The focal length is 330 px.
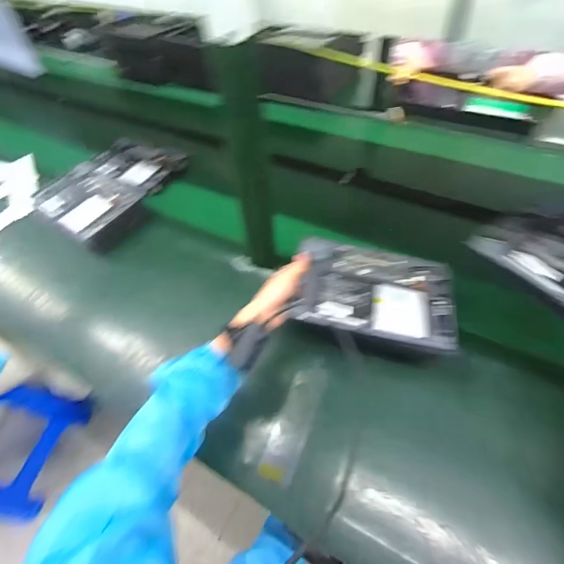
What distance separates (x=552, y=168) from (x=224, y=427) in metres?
1.231

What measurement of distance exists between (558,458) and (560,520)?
0.073 meters

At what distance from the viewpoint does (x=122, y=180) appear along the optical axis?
85.8 cm

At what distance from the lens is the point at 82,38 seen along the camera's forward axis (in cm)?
152.4

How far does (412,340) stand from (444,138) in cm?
105.4

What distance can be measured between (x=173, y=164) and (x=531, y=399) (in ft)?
3.035

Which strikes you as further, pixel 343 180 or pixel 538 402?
pixel 343 180

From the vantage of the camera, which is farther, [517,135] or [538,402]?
[517,135]

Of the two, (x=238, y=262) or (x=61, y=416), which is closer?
(x=238, y=262)

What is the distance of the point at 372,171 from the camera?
1.180 metres

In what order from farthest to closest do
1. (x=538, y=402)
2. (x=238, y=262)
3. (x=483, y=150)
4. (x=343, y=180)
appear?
(x=483, y=150) → (x=343, y=180) → (x=238, y=262) → (x=538, y=402)

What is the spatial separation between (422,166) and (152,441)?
1110mm

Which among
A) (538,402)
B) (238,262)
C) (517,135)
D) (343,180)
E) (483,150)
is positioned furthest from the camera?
(483,150)

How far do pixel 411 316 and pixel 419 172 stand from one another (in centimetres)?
79.0

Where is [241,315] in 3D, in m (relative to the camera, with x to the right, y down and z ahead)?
(-0.059, 0.049, 0.479)

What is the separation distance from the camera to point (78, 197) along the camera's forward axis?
2.572 feet

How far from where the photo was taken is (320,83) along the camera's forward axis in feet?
4.216

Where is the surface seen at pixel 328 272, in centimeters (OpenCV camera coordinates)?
(7.8, -1.5, 55.5)

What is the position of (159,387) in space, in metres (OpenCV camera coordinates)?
(-0.151, 0.131, 0.411)

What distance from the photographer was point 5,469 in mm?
1042

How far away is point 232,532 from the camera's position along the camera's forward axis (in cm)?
104.4

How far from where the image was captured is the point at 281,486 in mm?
479

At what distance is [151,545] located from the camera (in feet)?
0.957
